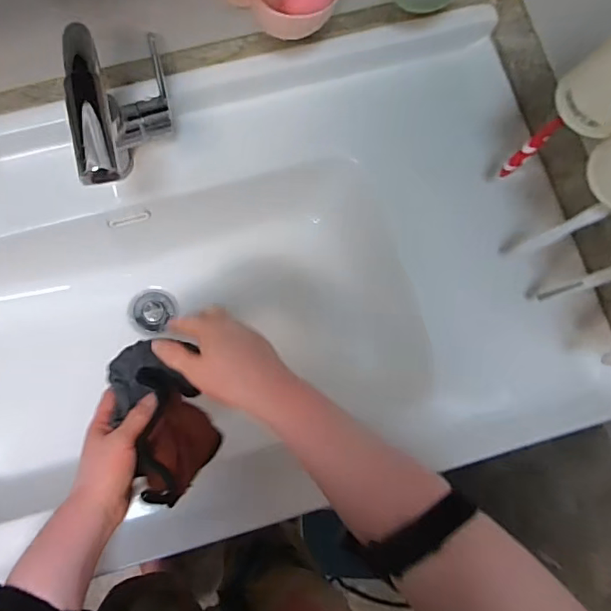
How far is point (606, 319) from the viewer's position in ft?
2.226

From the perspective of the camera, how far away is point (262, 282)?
75.6 cm

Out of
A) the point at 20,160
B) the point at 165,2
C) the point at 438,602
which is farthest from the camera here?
the point at 20,160

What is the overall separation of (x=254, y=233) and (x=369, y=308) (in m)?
0.193

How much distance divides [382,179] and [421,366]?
9.49 inches

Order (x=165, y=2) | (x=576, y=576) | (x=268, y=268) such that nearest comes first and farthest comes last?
1. (x=165, y=2)
2. (x=268, y=268)
3. (x=576, y=576)

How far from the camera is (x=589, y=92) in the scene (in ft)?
1.595

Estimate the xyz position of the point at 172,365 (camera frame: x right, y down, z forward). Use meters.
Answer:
(-0.123, 0.055, 0.436)

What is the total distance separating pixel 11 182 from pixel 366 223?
46.2 cm

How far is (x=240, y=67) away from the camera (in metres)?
0.631

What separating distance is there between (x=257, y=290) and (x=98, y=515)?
42.6 centimetres

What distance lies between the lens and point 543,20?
666 millimetres

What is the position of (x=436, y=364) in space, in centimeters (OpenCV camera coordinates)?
(15.1, 7.8, 67.3)

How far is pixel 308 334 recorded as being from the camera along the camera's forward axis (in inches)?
29.39

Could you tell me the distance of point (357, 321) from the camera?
72.1 cm

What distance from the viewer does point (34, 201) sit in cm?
61.8

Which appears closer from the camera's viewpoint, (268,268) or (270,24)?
(270,24)

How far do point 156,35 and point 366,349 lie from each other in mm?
458

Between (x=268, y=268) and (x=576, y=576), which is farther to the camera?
(x=576, y=576)

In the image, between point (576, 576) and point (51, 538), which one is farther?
point (576, 576)

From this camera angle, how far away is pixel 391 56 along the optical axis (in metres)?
0.674

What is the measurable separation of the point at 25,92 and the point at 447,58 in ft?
1.674

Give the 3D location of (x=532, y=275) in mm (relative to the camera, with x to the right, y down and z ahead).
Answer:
(258, -30, 686)
